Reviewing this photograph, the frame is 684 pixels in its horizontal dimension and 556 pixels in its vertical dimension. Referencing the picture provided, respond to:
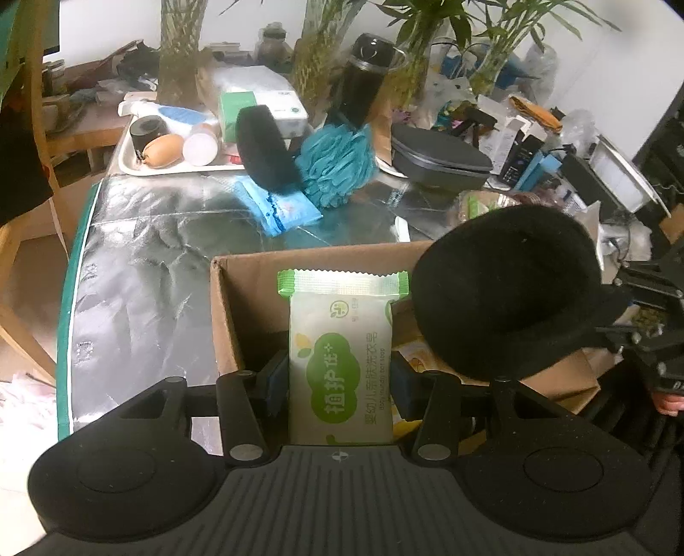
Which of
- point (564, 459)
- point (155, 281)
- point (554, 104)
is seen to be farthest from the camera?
point (554, 104)

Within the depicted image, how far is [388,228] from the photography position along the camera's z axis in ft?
1.563

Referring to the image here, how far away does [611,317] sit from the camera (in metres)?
0.137

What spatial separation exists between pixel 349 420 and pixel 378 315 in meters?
0.043

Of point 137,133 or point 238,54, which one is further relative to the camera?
point 238,54

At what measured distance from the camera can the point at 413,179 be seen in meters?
0.525

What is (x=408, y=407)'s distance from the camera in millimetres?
97

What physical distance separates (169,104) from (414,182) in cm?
48.6

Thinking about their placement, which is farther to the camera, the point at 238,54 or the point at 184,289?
the point at 238,54

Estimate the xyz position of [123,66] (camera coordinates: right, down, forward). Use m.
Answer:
(-0.540, -0.544, 0.508)

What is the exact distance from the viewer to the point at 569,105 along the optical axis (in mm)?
965

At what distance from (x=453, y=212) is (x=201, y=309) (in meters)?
0.472

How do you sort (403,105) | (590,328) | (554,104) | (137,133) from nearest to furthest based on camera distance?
(590,328)
(137,133)
(403,105)
(554,104)

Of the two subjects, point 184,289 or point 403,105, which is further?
point 403,105

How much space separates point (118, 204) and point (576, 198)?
921 mm

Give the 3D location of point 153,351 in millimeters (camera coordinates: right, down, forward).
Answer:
(-182, 66, 268)

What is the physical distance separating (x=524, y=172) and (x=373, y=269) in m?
0.670

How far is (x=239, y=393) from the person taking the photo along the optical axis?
0.086m

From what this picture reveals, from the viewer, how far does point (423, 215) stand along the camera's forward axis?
526 mm

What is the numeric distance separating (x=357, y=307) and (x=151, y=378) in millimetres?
239

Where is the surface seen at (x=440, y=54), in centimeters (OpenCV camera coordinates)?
(38.2, -87.1, 92.1)

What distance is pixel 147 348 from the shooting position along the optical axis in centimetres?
26.7

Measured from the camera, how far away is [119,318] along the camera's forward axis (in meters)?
0.272
